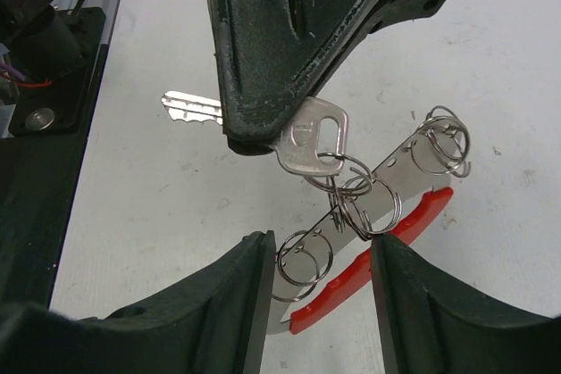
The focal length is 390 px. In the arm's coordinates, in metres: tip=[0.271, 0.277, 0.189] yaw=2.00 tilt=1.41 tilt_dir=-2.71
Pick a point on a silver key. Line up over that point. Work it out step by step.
Silver key: pixel (305, 139)
Going straight down, the gripper lands at: (321, 242)
Offset right in the image ≈ -0.004 m
Offset up in the image ≈ 0.012 m
Image right, in the arm's axes = (cos(yaw), sin(yaw)) = (cos(2.00), sin(2.00)) = (-0.416, 0.909)
Image up, in the arm's axes = (-sin(yaw), cos(yaw)) = (-0.909, -0.416)
Move = offset right · image right + offset up · image up = -0.004 · (-0.416, 0.909) + 0.012 · (-0.909, -0.416) = (-0.009, -0.009) m
New position = tip + move = (0.271, 0.277) + (-0.009, -0.009) = (0.262, 0.268) m
Distance to move = √((-0.009)² + (-0.009)²) = 0.013 m
Already lined up (within 0.02 m)? 0.013 < 0.02, so yes
